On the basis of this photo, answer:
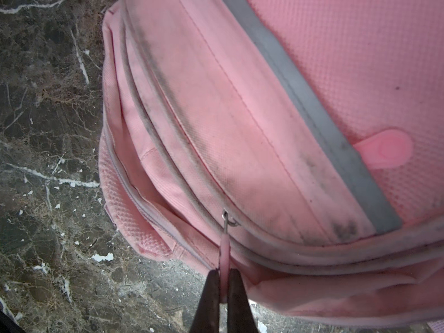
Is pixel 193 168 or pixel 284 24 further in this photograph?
pixel 193 168

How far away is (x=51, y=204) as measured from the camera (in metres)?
0.25

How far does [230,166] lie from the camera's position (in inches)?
3.90

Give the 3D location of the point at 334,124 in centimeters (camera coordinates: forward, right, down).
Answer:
(7.7, 4.6, -1.6)

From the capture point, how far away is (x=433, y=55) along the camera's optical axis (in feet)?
0.24

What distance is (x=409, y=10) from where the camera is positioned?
2.90 inches

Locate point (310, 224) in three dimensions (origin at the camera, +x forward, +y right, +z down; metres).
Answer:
(0.085, 0.041, 0.025)

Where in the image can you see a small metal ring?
[227,219]

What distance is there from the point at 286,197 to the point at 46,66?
0.37 m

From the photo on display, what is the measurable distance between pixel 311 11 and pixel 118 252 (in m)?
0.26

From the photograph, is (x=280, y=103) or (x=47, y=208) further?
(x=47, y=208)

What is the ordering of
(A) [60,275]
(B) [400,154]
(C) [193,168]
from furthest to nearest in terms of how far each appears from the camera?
(A) [60,275] > (C) [193,168] > (B) [400,154]

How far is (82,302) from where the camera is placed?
22.7cm

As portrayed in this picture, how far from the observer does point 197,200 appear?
0.11 m

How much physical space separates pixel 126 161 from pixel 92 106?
16.1cm

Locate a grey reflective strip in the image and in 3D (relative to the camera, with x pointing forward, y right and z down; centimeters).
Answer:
(318, 114), at (7.9, 4.0, -2.0)

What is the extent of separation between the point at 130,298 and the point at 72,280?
0.09 m

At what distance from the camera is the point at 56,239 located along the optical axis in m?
0.24

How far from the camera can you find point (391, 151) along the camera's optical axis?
0.07 meters
